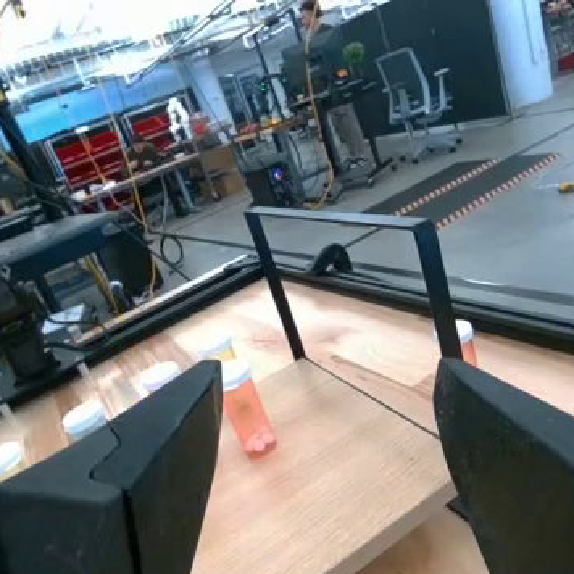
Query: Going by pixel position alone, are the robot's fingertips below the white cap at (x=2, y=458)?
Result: No.
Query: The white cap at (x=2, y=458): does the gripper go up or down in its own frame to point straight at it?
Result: Down.
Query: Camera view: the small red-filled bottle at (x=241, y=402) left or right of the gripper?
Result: Left.
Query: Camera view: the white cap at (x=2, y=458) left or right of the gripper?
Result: Left.
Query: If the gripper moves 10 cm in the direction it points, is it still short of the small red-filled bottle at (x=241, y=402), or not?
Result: Yes.
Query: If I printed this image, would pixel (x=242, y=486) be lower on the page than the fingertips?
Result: Yes.
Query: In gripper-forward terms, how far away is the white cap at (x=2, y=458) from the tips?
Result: 196 mm.
